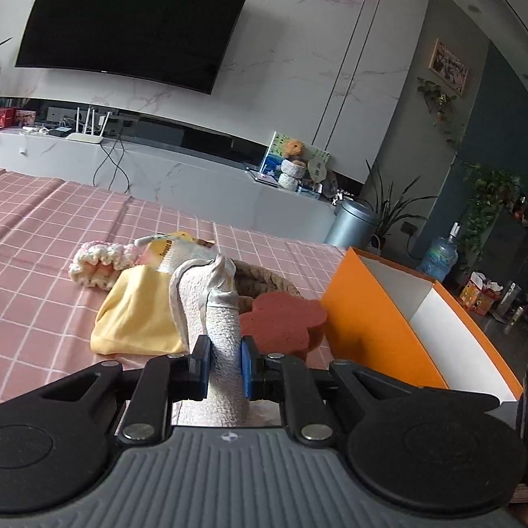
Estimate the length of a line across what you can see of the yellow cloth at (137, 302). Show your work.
True size ≈ 8.4 cm
Opposite edges: (137, 265), (137, 353)
Size in pixels = 353 − 265 = 88 px
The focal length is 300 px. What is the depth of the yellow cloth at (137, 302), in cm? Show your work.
Distance = focal length × true size / size in pixels = 300 × 8.4 / 88 = 28.6 cm
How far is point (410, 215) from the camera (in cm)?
192.8
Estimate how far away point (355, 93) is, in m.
1.53
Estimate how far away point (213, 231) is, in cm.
58.5
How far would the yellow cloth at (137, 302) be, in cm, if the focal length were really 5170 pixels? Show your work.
Distance = focal length × true size / size in pixels = 5170 × 8.4 / 88 = 493.5 cm
